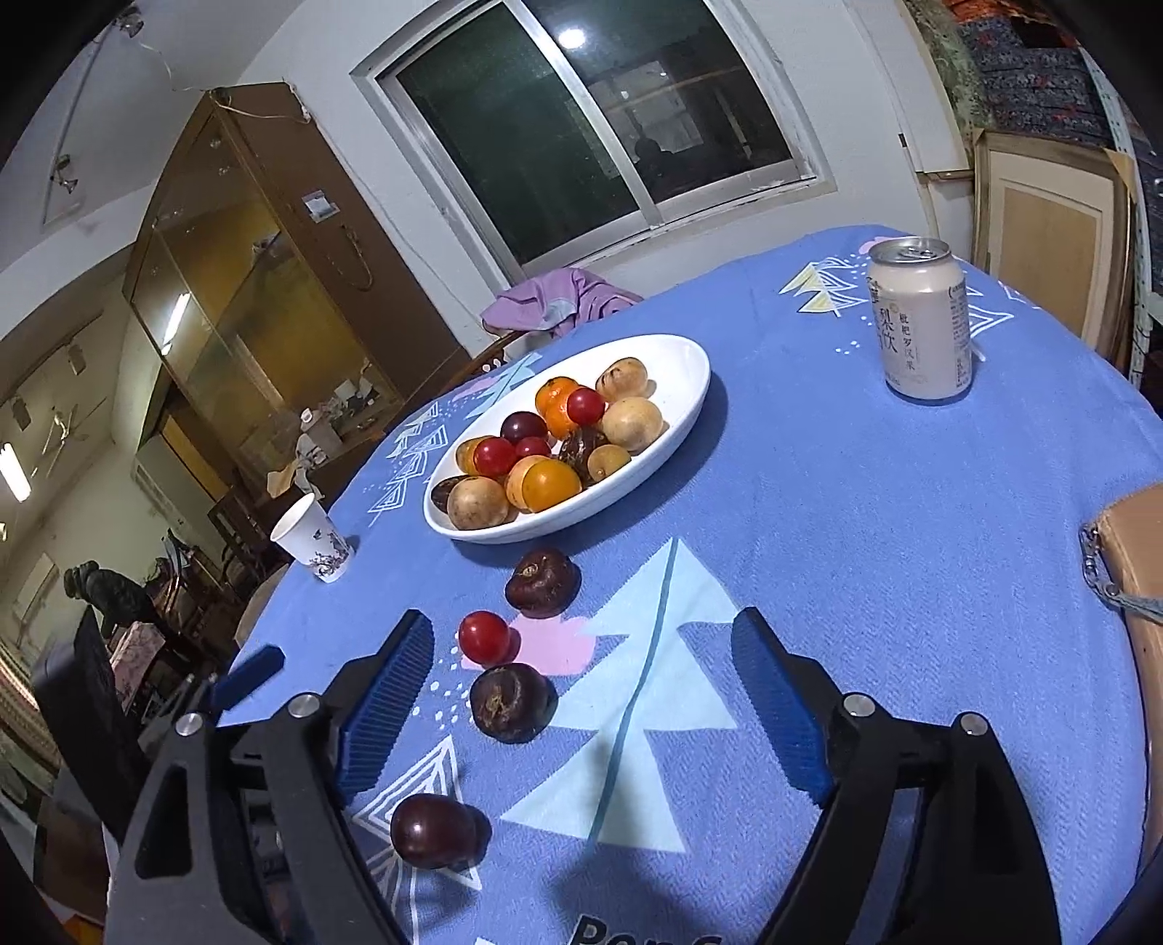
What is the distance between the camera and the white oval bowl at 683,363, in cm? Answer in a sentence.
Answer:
Relative to the camera, the white oval bowl at 683,363 sits at a depth of 35 centimetres.
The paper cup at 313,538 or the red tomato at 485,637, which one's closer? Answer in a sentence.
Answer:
Comparing the red tomato at 485,637 and the paper cup at 313,538, the smaller distance from the camera belongs to the red tomato.
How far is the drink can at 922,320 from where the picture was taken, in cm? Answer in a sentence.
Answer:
Seen from the camera, the drink can at 922,320 lies at a depth of 18 centimetres.
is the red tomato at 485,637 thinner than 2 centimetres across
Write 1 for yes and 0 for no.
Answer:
0
